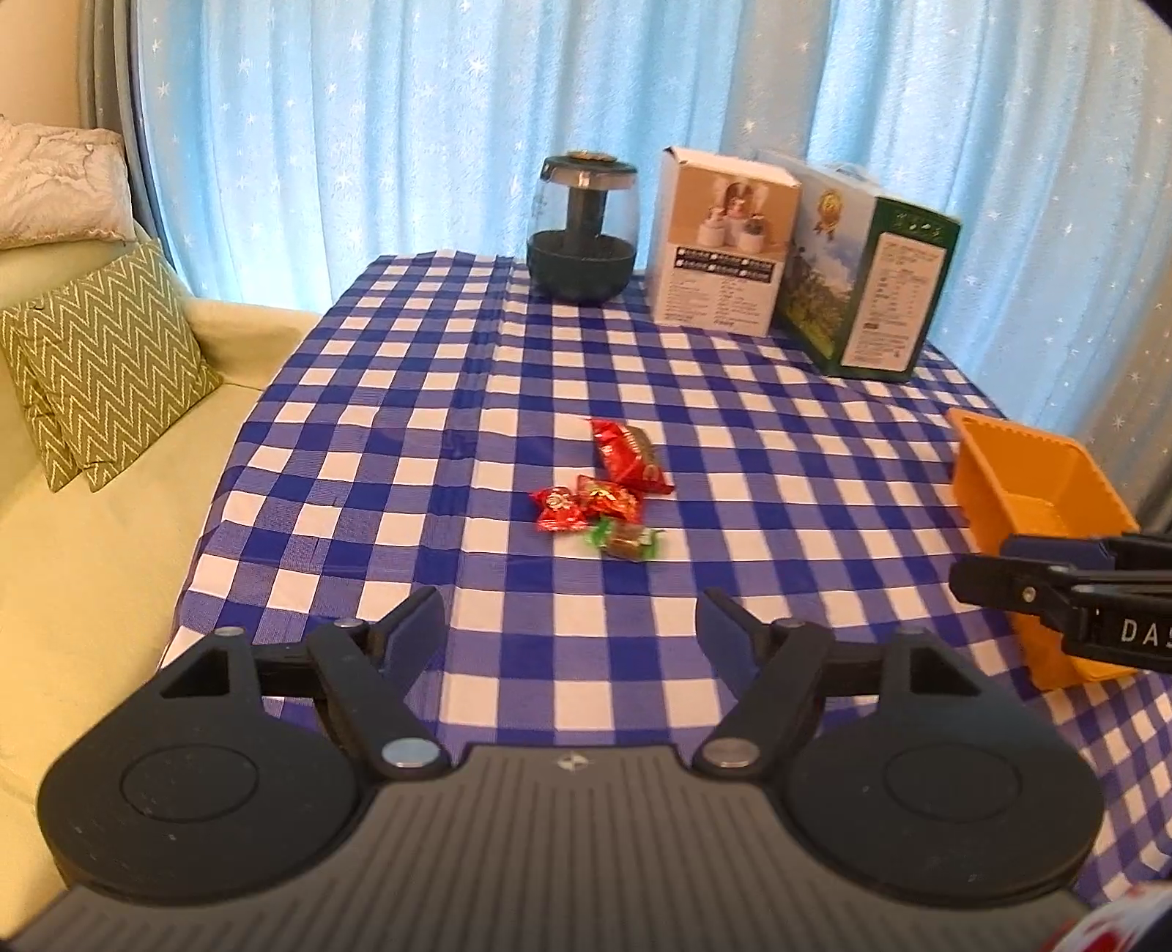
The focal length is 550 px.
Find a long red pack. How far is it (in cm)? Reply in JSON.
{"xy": [632, 455], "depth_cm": 35.7}
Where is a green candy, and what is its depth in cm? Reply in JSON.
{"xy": [622, 540], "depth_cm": 32.2}
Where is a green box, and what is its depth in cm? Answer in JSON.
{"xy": [872, 277], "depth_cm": 45.9}
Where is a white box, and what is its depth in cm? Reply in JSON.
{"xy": [722, 244], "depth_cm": 52.5}
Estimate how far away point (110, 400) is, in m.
0.738
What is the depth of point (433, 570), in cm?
30.6
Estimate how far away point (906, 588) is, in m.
0.323
